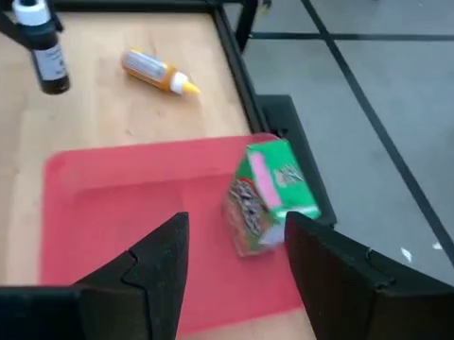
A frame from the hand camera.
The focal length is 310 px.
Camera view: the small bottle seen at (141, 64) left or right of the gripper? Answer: left
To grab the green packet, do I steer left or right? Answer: right
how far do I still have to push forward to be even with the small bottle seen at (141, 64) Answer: about 0.361 metres
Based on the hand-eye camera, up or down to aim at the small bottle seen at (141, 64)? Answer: up
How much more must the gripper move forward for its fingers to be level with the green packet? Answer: about 0.137 metres
